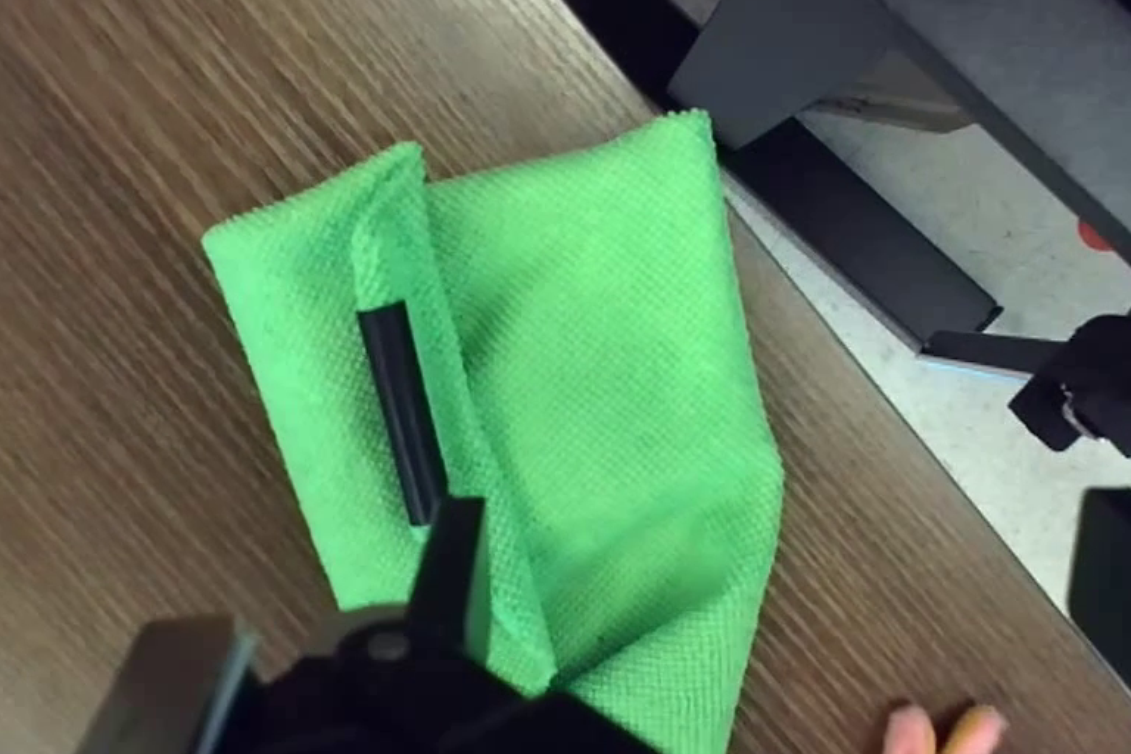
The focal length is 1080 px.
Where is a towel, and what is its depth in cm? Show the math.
Position in the image: (554, 259)
Endpoints: (303, 516), (765, 419)
Size in pixels = sqrt((765 - 303)^2 + (516 - 419)^2) = 472 px
Actual size ≈ 10.7 cm
Distance = focal length * actual size / size in pixels = 1080 * 10.7 / 472 = 24.5 cm
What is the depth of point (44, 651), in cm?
26.7
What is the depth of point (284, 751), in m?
0.110
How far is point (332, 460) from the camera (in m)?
0.245
